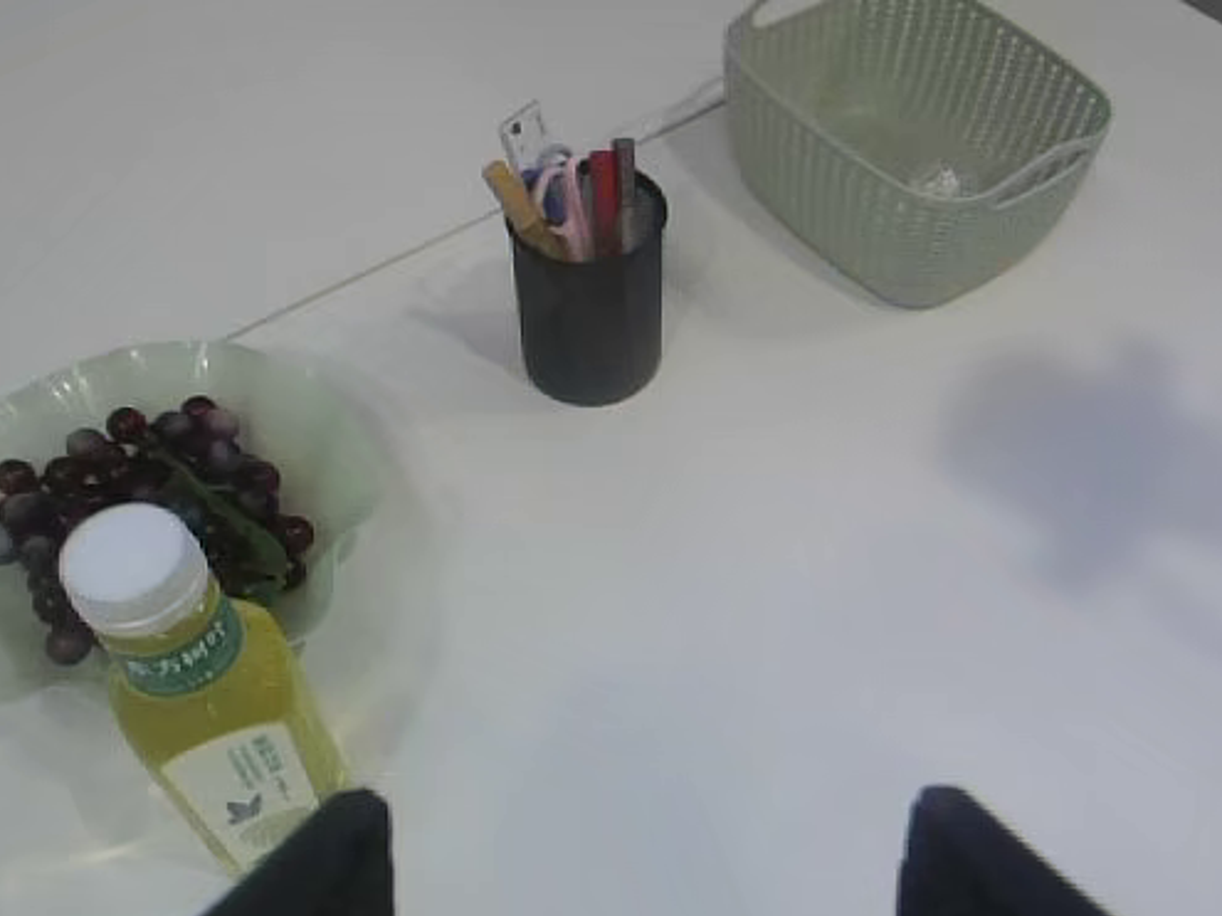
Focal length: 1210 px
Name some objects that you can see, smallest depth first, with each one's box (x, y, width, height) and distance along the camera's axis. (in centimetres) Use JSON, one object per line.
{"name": "yellow-green juice bottle", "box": [59, 504, 287, 368], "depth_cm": 41.4}
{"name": "brown wooden stick", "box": [481, 160, 84, 99], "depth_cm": 60.1}
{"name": "scissors", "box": [531, 156, 61, 106], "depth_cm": 62.2}
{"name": "red pen", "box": [588, 151, 32, 106], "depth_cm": 63.0}
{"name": "black pen holder", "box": [509, 173, 158, 234], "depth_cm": 63.5}
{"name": "gray plastic basket", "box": [726, 0, 385, 306], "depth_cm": 79.8}

